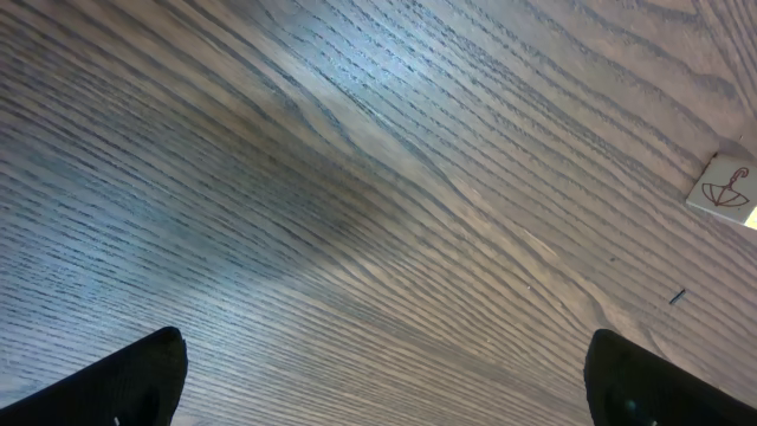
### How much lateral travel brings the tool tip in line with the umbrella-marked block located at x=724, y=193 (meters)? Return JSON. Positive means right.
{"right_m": 0.182}

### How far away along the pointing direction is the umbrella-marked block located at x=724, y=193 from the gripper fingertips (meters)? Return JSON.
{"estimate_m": 0.114}

